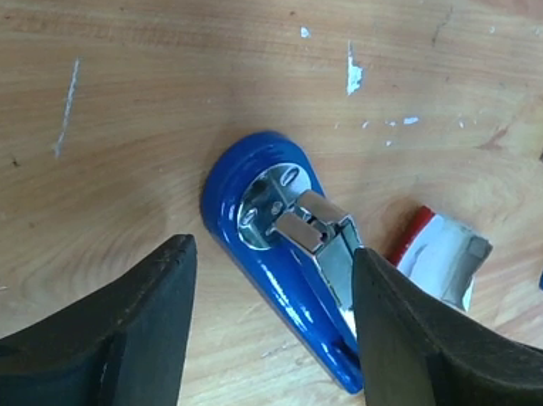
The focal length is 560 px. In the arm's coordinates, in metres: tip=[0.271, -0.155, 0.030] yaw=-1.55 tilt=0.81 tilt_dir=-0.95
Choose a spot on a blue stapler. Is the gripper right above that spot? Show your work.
Blue stapler: pixel (286, 236)
Going straight down, the gripper lands at: (236, 230)
Error right in the image: about 0.011 m
Error up in the image: about -0.002 m
Image right, in the arm's axes = (cos(yaw), sin(yaw)) = (cos(-1.55), sin(-1.55)) = (0.021, -1.000)
Image up, in the arm's axes = (-sin(yaw), cos(yaw)) = (1.000, 0.021)
Move = error right * image right + error up * image up = 0.011 * (0.021, -1.000) + (-0.002) * (1.000, 0.021) = (-0.002, -0.011) m
New position = tip + move = (0.271, -0.155) + (-0.002, -0.011) = (0.269, -0.166) m
Distance to move = sqrt((-0.002)^2 + (-0.011)^2) = 0.011 m
Lined up (within 0.02 m)? 0.011 < 0.02, so yes
